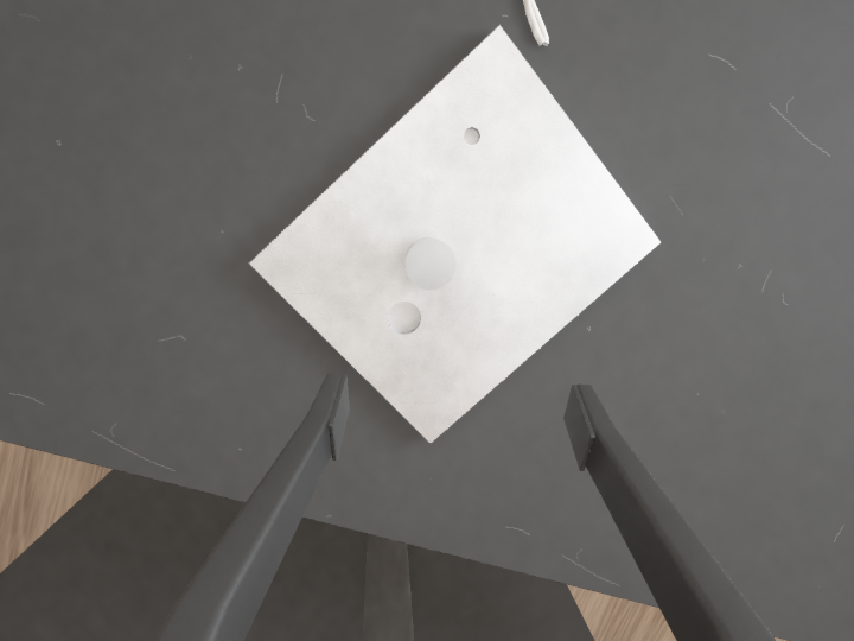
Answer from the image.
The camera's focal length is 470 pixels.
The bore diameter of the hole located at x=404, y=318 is 0.8 inches.
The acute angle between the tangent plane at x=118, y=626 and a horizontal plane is 90°.
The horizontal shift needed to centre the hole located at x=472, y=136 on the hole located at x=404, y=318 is 4.3 inches.
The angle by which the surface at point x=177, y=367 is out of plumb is 90°.
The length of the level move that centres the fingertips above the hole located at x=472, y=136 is 4.1 inches.
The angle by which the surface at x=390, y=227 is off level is 0°.
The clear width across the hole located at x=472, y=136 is 0.4 inches.
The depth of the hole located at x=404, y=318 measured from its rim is 0.2 inches.
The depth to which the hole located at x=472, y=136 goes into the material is 0.2 inches.
